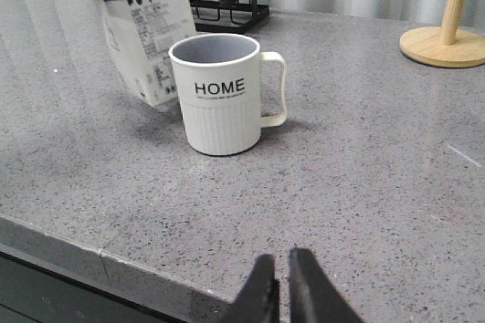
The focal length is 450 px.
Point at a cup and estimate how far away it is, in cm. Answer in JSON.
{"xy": [216, 65], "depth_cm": 35.2}
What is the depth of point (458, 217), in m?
0.336
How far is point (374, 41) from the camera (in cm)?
66.5
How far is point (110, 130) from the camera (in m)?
0.474
